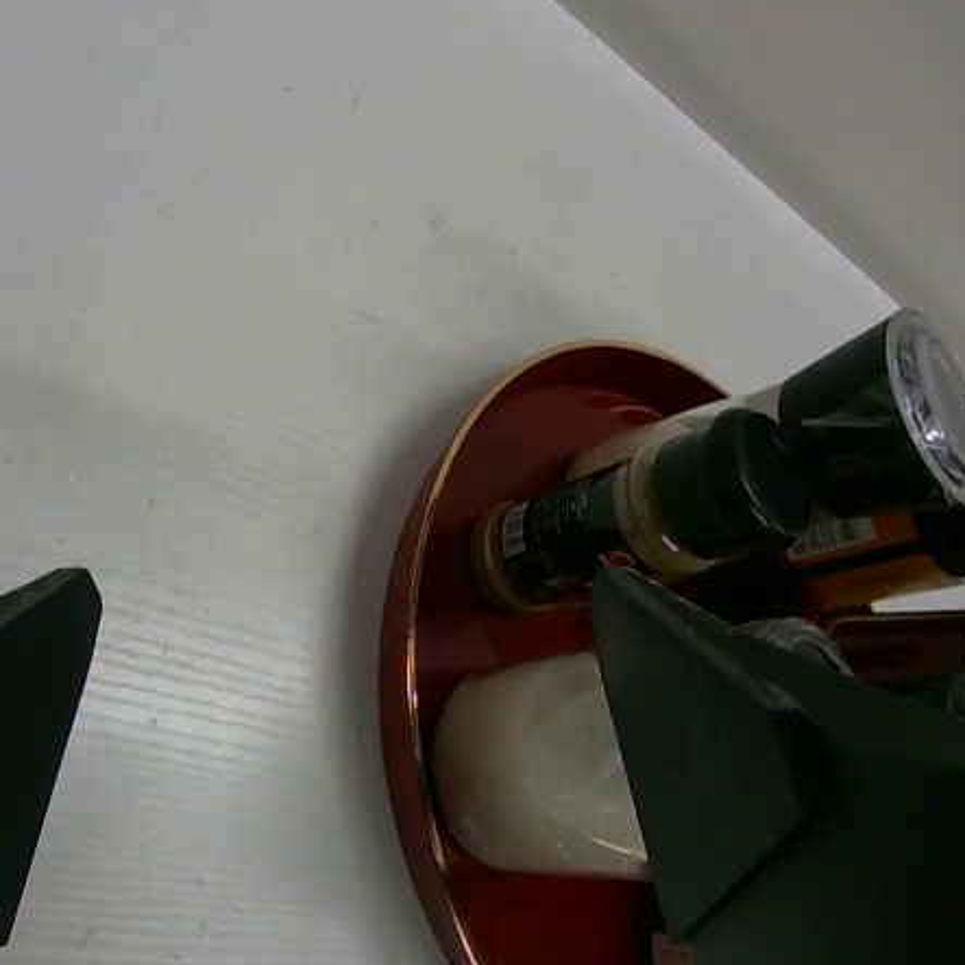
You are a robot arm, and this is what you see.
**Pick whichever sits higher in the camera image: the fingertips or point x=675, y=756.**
the fingertips

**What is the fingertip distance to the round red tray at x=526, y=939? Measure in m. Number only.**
0.178

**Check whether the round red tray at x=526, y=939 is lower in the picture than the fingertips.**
yes

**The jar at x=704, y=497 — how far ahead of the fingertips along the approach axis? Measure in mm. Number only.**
60

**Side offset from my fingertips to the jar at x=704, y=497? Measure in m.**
right by 0.095

